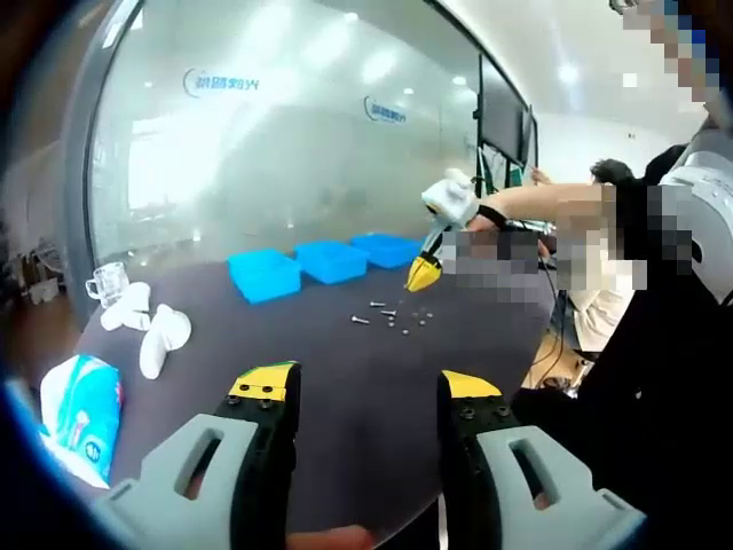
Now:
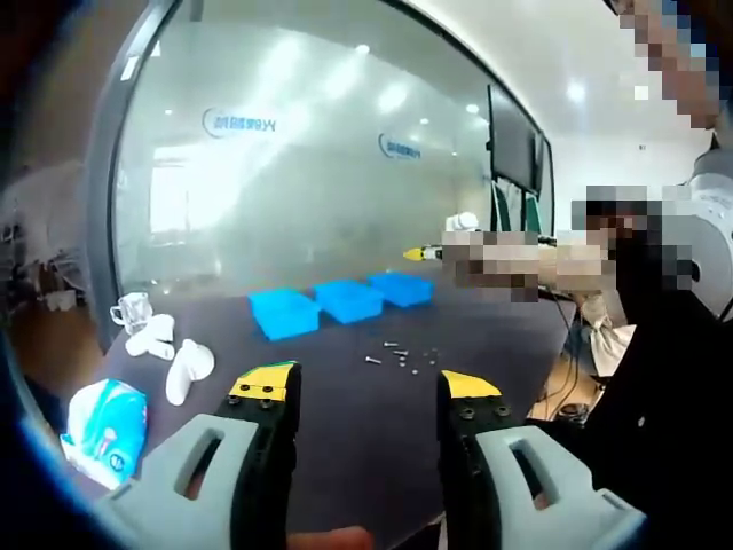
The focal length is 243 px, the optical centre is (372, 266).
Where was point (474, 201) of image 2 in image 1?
[458, 168]
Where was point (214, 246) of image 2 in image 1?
[194, 214]
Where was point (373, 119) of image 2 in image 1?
[360, 82]
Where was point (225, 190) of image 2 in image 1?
[204, 152]
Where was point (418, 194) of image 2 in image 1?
[402, 158]
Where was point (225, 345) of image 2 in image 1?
[202, 311]
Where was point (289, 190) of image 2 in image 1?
[270, 151]
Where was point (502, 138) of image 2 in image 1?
[491, 107]
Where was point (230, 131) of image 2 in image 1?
[212, 90]
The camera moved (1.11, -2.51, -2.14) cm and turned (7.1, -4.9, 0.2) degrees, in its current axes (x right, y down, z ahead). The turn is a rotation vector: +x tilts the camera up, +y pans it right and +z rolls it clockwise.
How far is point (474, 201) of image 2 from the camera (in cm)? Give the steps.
Match in image 1: (458, 168)
Lens distortion: too large to triangulate
Estimated depth ≈ 134.4 cm
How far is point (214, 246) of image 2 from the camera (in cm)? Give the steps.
Match in image 1: (194, 214)
Lens distortion: too large to triangulate
Estimated depth ≈ 59.0 cm
